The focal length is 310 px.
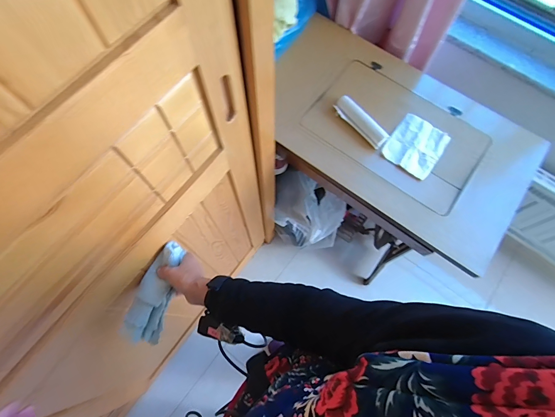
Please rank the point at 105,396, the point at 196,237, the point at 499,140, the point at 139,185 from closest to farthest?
the point at 139,185
the point at 196,237
the point at 499,140
the point at 105,396

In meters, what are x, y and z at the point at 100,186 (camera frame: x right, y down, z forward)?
(-0.213, -0.026, 0.379)

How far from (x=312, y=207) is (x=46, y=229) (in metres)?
0.787

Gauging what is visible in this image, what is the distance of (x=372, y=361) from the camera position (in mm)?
206

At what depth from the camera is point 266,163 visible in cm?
75.3

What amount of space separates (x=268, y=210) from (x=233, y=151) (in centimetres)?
50.6

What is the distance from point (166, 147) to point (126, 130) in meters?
0.083

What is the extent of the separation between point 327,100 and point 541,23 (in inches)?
31.69

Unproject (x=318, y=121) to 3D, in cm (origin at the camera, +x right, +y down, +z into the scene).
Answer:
(10.4, -22.2, 80.0)

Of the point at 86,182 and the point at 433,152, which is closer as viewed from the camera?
the point at 86,182

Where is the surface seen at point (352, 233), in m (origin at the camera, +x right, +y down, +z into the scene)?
(0.338, 0.113, 1.418)

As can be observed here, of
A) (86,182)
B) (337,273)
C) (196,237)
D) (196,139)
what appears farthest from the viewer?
(337,273)

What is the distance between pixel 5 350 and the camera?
402 mm

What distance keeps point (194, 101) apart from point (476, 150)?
2.427 ft

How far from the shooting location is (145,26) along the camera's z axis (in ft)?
0.986

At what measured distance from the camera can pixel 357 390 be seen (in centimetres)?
19.8

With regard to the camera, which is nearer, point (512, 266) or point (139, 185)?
point (139, 185)

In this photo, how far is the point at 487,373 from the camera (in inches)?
6.37

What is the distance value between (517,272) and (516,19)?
1.062m

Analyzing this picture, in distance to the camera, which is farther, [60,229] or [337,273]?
[337,273]

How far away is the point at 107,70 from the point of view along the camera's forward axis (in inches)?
11.69

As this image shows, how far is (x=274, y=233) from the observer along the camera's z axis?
1340 millimetres

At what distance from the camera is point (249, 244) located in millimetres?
1198
